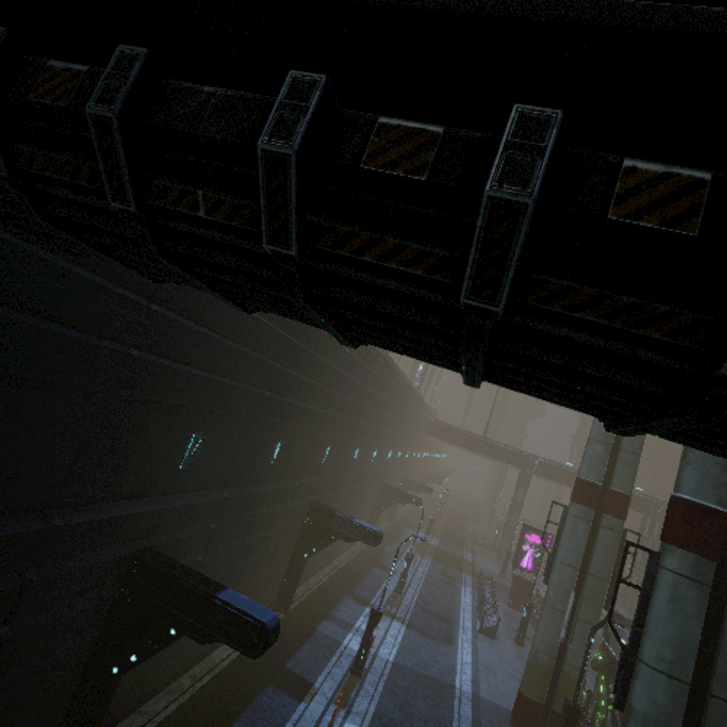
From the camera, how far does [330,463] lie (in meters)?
24.0

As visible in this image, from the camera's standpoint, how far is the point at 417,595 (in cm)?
3083

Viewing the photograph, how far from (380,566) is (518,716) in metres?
15.3

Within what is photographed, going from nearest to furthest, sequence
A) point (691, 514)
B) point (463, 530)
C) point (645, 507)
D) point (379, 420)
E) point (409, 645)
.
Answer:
point (691, 514) → point (409, 645) → point (379, 420) → point (645, 507) → point (463, 530)

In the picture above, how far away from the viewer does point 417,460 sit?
208ft

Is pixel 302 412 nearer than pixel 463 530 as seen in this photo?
Yes

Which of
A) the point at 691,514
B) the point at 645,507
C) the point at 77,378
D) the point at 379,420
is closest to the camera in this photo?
the point at 77,378

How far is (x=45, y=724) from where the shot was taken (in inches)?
400

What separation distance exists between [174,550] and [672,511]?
12.1 metres

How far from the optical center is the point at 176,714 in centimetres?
1360

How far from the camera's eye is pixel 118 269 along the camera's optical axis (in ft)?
25.1

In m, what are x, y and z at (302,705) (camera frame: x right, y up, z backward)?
(-2.00, -11.18, -15.97)

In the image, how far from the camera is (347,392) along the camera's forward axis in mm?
22203

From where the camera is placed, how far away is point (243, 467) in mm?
14873

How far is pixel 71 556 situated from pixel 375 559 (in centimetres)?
2920

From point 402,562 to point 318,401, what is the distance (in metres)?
23.7

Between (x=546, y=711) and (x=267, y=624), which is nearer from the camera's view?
(x=267, y=624)

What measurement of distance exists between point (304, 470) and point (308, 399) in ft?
14.4

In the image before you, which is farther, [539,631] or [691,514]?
[539,631]

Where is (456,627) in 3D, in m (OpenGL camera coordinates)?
(5.37, -15.24, -27.88)

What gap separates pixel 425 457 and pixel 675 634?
65056 mm

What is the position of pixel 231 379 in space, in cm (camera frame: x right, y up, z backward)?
(-353, -42, -1249)

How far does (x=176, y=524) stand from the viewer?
11.9 m
